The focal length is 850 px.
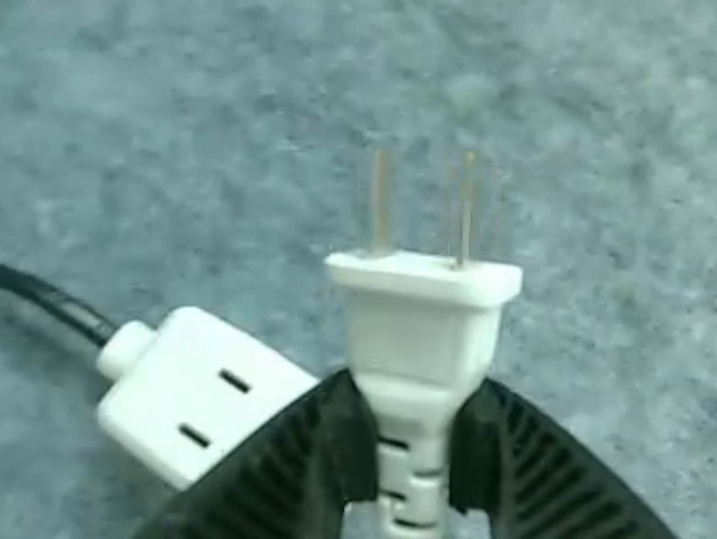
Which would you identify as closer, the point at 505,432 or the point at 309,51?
the point at 505,432

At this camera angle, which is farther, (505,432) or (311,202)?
(311,202)

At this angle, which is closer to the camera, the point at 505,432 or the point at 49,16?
the point at 505,432

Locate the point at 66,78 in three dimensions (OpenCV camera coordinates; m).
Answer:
(-0.063, -0.042, 0.194)

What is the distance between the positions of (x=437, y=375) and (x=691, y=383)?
7.7 centimetres

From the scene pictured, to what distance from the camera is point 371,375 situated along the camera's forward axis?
12.7cm

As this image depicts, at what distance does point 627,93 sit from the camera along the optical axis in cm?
18.6

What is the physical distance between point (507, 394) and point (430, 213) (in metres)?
0.068

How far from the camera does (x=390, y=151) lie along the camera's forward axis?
187 mm

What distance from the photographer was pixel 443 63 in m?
0.189

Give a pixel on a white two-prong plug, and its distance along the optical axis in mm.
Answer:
[422,315], 123 mm

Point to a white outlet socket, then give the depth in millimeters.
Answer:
(200, 392), 161 millimeters

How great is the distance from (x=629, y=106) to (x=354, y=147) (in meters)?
0.063

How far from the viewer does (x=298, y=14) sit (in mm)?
193

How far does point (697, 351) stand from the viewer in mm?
174

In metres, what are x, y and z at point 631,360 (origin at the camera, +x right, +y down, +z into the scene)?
(0.058, 0.020, 0.175)

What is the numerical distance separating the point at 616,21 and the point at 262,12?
3.18 inches

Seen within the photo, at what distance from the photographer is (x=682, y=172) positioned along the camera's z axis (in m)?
0.182

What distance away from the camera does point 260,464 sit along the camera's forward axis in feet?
0.350
